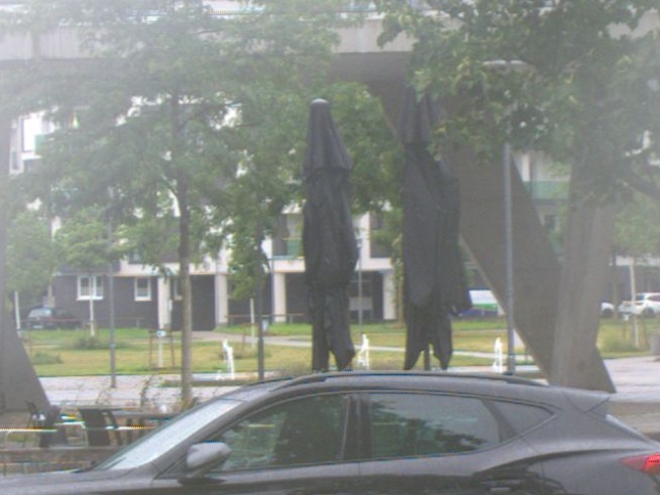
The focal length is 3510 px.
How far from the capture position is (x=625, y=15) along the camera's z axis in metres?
16.4

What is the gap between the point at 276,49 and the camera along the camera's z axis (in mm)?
48019

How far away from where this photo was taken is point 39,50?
53241 mm

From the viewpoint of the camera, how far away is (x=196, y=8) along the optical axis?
47.2 metres

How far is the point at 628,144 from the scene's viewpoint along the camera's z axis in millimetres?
15994

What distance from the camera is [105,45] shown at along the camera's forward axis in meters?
53.5

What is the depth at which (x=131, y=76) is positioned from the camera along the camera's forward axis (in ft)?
158

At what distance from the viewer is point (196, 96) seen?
46.7 metres

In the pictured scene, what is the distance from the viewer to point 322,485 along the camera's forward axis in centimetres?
1809
